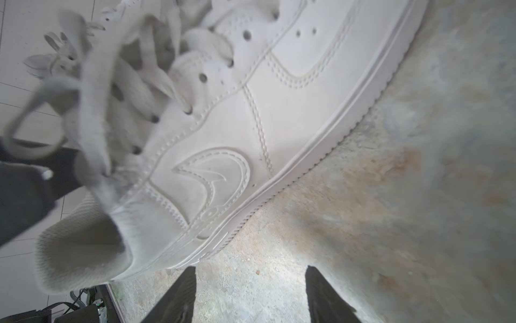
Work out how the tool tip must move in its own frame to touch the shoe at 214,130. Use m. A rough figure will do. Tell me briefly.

It's 0.02 m left, 0.06 m up and 0.02 m forward.

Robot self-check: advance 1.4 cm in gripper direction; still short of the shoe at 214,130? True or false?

true

